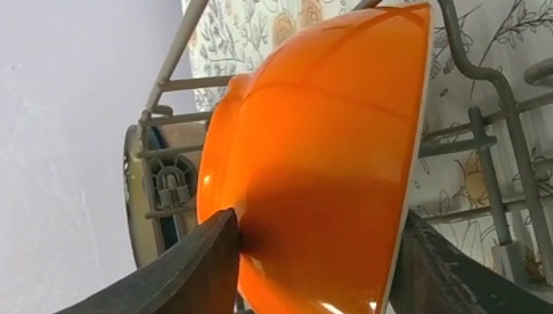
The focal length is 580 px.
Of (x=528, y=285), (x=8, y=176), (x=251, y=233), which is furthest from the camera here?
(x=8, y=176)

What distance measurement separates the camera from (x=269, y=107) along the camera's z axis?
5.44 inches

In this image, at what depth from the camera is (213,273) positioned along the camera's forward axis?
4.59 inches

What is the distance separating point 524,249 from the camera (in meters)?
0.181

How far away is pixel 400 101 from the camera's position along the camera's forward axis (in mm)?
122

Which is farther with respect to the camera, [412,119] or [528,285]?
[528,285]

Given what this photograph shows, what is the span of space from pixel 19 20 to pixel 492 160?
52.0cm

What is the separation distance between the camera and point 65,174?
23.12 inches

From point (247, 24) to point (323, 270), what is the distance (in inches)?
11.68

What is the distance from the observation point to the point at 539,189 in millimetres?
170

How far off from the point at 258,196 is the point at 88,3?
52.2 centimetres

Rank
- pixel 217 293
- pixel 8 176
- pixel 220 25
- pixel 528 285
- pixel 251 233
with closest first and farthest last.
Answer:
pixel 217 293 < pixel 251 233 < pixel 528 285 < pixel 220 25 < pixel 8 176

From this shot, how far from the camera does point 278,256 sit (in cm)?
13.5

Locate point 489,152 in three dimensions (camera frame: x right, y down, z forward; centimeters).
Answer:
(7.2, -0.2, 18.8)

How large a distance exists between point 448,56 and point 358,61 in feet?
0.283

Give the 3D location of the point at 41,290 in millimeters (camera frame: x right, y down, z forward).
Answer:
(-228, 131, 578)

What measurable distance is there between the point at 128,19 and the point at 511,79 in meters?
0.505

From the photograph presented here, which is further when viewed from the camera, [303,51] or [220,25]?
[220,25]

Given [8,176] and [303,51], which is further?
[8,176]

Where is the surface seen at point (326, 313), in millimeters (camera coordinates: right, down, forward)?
(12, 35, 130)

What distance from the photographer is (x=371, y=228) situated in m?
0.123

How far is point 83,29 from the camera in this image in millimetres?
595

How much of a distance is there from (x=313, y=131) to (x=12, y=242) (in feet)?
1.703
